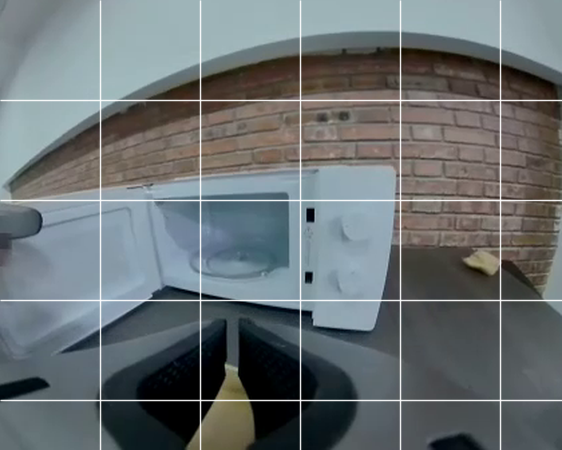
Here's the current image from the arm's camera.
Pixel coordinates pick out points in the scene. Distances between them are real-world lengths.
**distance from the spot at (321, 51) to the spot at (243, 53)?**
25.7 centimeters

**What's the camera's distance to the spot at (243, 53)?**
51.4 centimeters

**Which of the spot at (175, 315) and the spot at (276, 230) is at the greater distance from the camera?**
The spot at (276, 230)

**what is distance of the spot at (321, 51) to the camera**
54.9 centimeters

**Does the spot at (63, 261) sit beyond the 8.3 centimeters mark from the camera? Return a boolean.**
True

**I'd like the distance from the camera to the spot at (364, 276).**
27.2 centimeters

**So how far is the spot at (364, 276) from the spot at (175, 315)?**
32.5 centimeters

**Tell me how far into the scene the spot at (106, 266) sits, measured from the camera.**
26.2 centimeters

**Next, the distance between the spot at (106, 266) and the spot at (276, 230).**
42.6 centimeters

